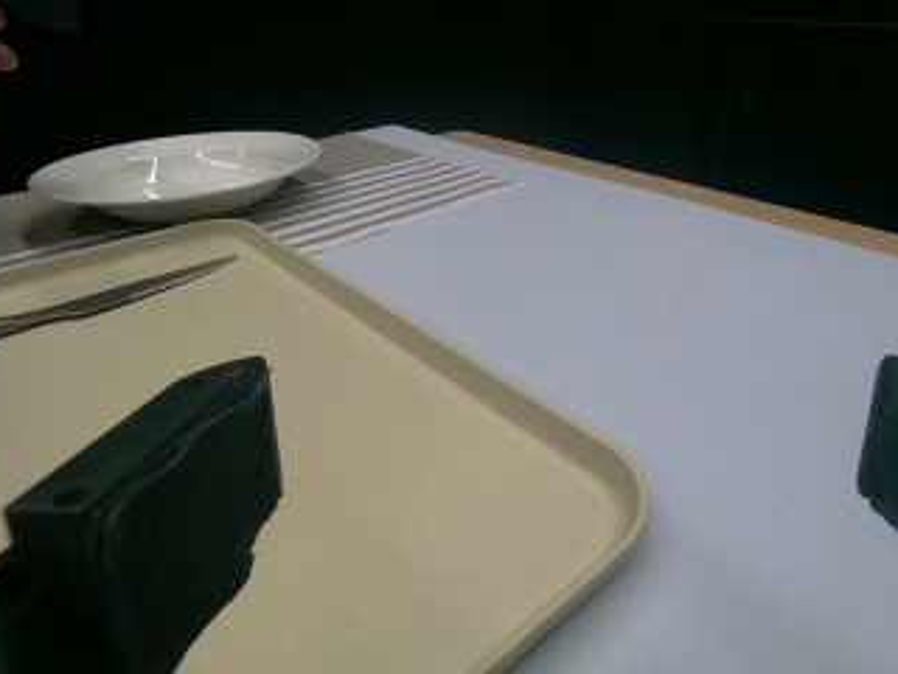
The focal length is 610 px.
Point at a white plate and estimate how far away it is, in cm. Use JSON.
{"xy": [178, 178], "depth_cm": 52.1}
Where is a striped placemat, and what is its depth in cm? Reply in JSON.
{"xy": [374, 186], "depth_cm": 52.7}
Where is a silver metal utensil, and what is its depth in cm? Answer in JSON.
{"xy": [91, 304], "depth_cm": 33.6}
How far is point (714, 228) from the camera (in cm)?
43.5
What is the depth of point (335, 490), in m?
0.21
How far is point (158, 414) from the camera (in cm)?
7.0
